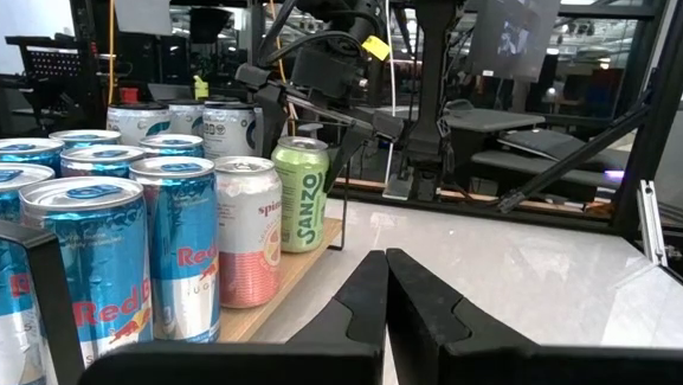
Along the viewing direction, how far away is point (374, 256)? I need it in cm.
~10.0 centimetres
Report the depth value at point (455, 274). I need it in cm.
~51.0 centimetres
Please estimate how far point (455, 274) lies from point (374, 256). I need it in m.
~0.444 metres
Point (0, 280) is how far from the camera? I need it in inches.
~7.4 inches
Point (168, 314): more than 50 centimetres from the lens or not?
no
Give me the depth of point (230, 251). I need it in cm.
~30.0 centimetres
